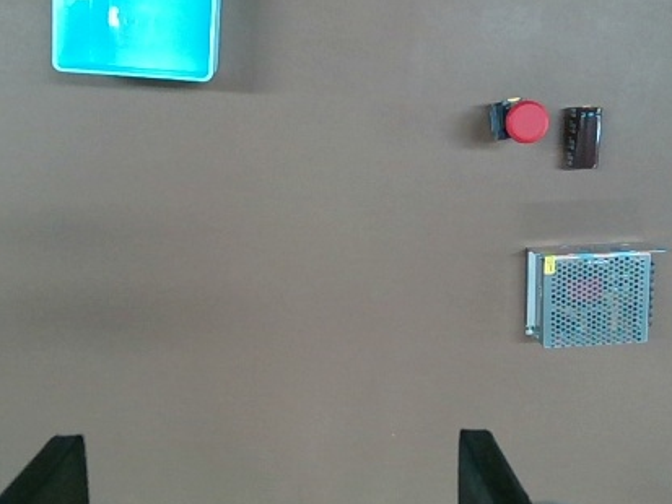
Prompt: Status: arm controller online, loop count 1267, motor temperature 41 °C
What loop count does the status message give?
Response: 1267

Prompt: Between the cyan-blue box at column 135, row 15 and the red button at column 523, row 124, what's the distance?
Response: about 38.4cm

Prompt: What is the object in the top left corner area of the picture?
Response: a bright blue plastic tray

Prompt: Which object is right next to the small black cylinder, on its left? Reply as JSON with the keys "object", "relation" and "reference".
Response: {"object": "red button", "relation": "next to", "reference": "black cylinder"}

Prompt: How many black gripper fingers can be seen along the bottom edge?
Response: two

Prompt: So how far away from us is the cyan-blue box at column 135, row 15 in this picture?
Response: about 59.6cm

